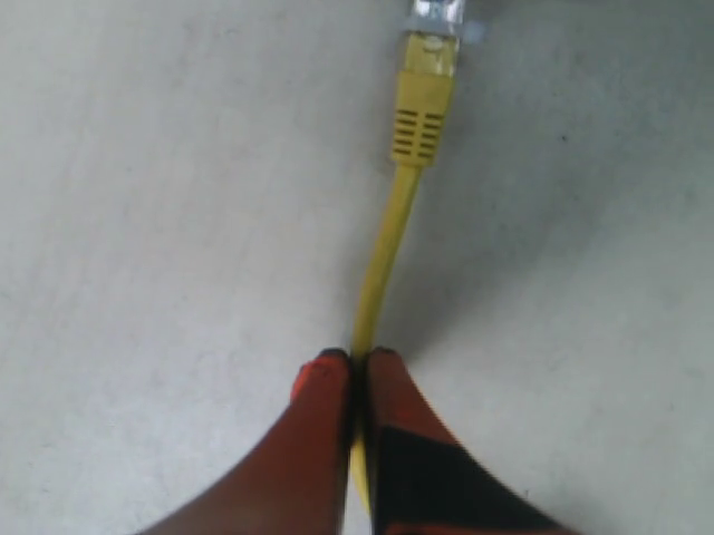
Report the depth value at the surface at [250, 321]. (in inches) It's about 5.2 inches away.
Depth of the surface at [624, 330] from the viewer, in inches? It's 5.2 inches away.
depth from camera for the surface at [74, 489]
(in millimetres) I'd estimate 141 millimetres.
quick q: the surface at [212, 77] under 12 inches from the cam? Yes.
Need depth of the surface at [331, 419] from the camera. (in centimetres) Maybe 8.5 centimetres.
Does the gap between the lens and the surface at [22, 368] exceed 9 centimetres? Yes.
